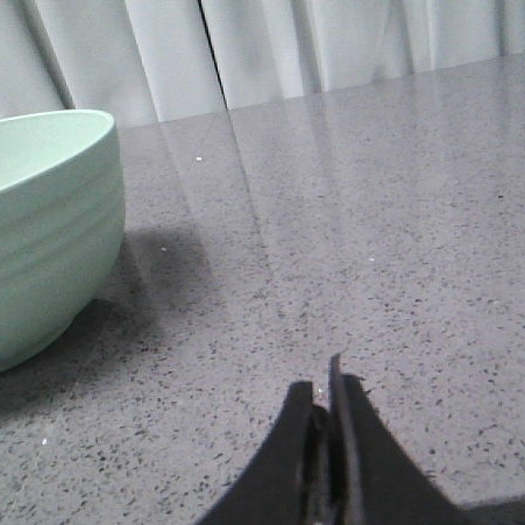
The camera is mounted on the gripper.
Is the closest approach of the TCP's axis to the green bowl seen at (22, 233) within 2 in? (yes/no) no
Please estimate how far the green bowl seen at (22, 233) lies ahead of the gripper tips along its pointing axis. Roughly 0.123 m.
